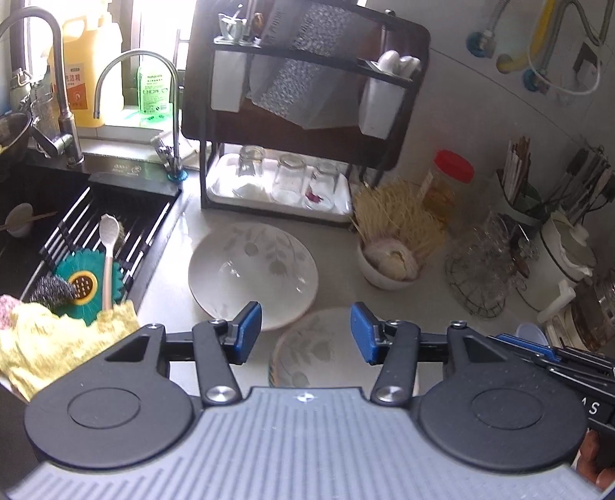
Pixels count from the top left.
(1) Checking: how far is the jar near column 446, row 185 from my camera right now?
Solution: 527 mm.
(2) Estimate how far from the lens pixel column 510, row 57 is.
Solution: 373 mm.
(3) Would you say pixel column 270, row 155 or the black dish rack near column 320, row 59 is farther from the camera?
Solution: Pixel column 270, row 155.
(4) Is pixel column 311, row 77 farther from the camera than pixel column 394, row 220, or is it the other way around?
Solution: Pixel column 394, row 220.
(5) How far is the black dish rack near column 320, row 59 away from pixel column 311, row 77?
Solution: 30 mm.
